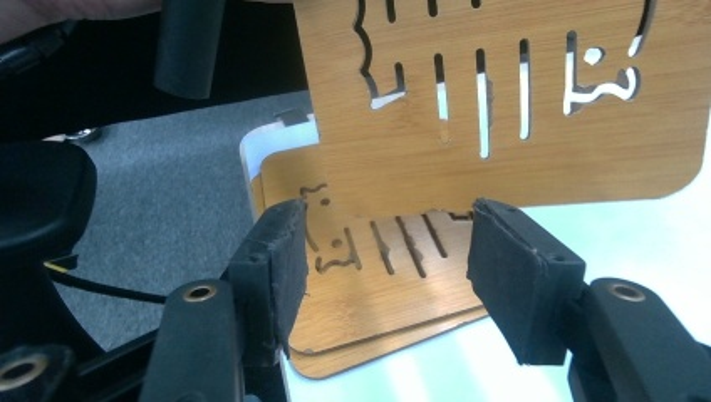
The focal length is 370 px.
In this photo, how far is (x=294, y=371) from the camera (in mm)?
167

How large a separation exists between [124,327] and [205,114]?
815 mm

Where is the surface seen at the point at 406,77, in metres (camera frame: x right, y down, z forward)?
(0.020, -0.048, 0.140)

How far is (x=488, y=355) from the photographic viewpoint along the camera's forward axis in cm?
16.7

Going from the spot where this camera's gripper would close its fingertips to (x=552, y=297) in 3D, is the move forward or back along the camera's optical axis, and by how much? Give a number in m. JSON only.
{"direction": "back", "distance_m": 0.042}

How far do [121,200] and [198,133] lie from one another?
1.123ft

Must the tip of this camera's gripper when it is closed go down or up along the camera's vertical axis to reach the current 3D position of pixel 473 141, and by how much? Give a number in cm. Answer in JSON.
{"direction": "up", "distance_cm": 3.0}

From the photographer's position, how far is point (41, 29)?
16.1 cm

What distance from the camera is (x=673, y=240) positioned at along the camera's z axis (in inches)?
7.86

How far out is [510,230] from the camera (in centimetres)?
8.3

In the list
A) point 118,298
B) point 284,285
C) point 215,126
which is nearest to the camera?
point 284,285

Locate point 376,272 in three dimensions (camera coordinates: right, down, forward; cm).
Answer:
(1.1, 3.6, 18.7)

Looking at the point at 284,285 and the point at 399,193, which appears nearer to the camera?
the point at 284,285

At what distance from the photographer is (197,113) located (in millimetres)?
1376

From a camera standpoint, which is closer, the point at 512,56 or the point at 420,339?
the point at 512,56

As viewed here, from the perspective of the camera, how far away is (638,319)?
58 millimetres

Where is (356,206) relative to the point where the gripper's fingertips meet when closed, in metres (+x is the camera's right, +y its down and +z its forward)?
(-0.008, -0.004, 0.048)

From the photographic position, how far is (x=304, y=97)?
1405mm

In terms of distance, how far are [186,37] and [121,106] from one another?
1.06 m

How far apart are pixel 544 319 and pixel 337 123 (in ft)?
0.35

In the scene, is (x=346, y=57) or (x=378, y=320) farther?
(x=378, y=320)

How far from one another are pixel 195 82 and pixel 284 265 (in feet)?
0.40

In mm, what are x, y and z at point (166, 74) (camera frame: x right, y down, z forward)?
(-82, -56, 158)

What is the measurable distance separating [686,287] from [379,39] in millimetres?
194

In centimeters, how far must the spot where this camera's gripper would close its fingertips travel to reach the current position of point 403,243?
8.8

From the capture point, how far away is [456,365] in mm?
165

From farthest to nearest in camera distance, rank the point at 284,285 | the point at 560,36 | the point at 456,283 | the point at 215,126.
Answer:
the point at 215,126 → the point at 456,283 → the point at 560,36 → the point at 284,285
